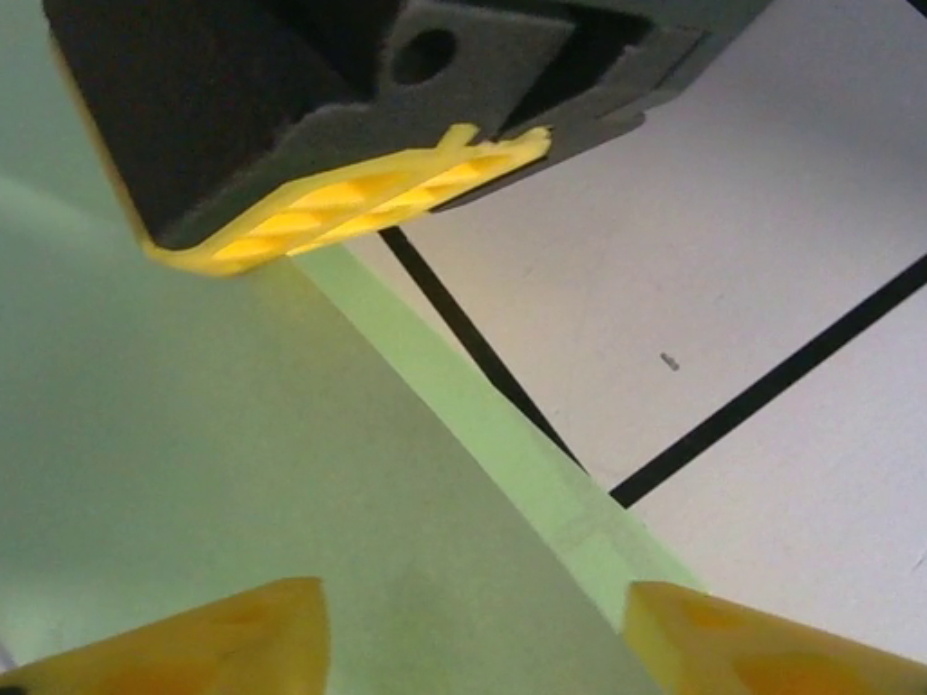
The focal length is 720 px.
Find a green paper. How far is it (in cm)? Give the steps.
Pixel: (131, 441)
Edge pixels: (16, 658), (351, 300)
Apparent size = √((351 − 16)² + (658 − 300)²) = 490 px
Physical size ≈ 9.6 cm
Distance = focal length × physical size ÷ apparent size = 720 × 9.6 ÷ 490 = 14.1 cm
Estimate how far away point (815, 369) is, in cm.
11.9
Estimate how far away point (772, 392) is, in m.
0.119
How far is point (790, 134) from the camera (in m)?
0.126
